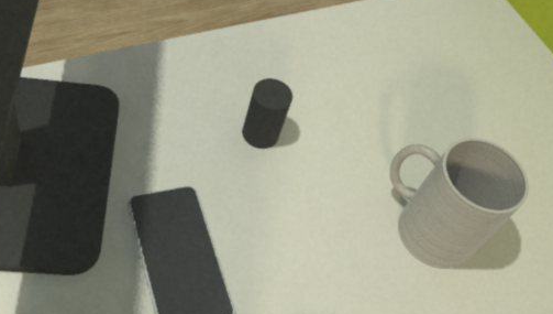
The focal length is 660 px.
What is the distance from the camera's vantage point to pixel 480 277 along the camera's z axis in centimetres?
67.5

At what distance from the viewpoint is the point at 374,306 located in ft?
2.07

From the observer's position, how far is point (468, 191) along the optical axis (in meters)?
0.68

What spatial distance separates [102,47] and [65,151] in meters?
1.25

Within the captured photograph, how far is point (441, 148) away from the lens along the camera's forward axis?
0.76 metres

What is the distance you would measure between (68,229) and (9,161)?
8.3cm

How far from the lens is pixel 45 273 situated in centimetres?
57.7

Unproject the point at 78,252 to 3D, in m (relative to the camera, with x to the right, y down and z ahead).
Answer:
(-0.179, 0.087, 0.587)

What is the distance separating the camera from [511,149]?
0.78 m

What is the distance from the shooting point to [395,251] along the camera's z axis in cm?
67.1

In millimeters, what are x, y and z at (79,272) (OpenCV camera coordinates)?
(-177, 104, 582)

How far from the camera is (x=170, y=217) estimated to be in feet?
2.06

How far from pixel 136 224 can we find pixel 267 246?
0.13 metres

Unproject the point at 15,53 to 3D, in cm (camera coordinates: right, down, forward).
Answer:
(-21.6, -8.6, 53.5)

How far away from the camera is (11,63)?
1.714 feet
